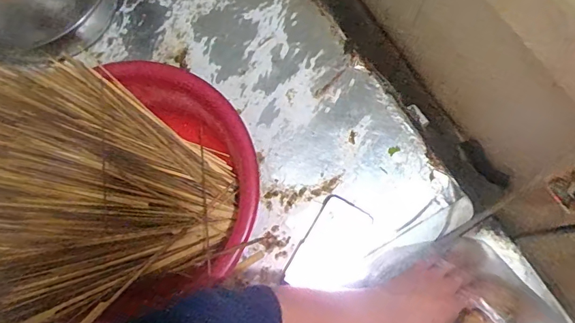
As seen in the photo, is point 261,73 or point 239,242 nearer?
point 239,242

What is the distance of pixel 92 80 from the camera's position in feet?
2.060

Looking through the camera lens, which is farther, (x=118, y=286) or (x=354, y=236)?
(x=354, y=236)

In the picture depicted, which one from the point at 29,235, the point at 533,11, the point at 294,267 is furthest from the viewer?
the point at 294,267

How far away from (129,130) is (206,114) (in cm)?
13.1

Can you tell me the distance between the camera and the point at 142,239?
0.608m

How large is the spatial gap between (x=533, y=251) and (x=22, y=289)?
75.6 cm

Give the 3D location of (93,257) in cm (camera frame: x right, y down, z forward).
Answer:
(-25.3, 12.6, 58.7)

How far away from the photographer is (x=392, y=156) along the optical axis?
0.736m

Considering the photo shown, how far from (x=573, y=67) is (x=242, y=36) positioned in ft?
1.747

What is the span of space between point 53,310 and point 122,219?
13.5 centimetres

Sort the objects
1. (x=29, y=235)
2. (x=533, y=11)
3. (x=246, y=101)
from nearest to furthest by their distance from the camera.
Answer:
(x=533, y=11) < (x=29, y=235) < (x=246, y=101)

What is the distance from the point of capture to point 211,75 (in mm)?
788

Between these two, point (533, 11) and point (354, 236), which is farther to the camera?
point (354, 236)

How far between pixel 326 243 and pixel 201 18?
0.471m

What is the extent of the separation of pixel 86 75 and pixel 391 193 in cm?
48.5

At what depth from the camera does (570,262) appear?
676mm

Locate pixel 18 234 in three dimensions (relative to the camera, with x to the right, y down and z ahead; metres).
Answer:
(-0.340, 0.092, 0.567)

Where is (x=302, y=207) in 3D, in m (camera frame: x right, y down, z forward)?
(0.024, 0.073, 0.711)

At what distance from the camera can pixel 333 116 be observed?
2.484 feet

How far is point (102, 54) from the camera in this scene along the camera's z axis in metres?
0.809

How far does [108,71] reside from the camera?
643 millimetres

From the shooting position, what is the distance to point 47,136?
589mm
